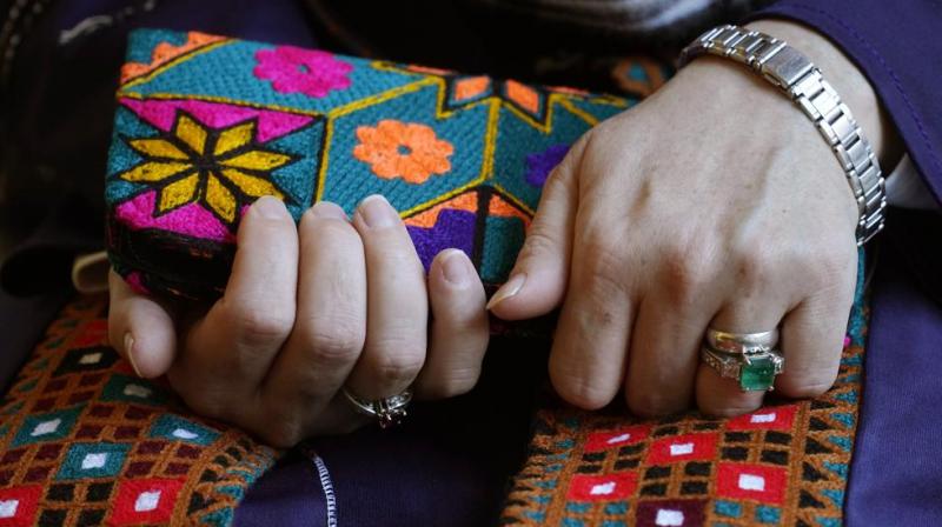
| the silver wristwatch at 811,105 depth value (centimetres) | 40.8 |
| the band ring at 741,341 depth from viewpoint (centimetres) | 38.8 |
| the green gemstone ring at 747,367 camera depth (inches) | 15.3 |
